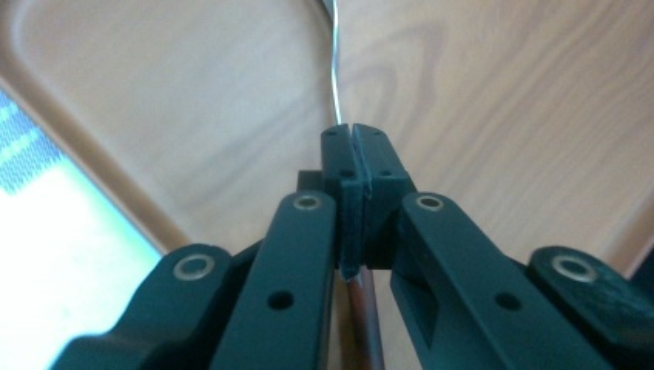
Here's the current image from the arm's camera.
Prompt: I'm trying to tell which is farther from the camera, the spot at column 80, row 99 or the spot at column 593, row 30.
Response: The spot at column 593, row 30

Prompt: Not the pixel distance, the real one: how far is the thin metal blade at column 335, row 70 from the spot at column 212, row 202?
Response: 7.7 cm

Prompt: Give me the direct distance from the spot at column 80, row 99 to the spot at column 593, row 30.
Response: 24.3 cm

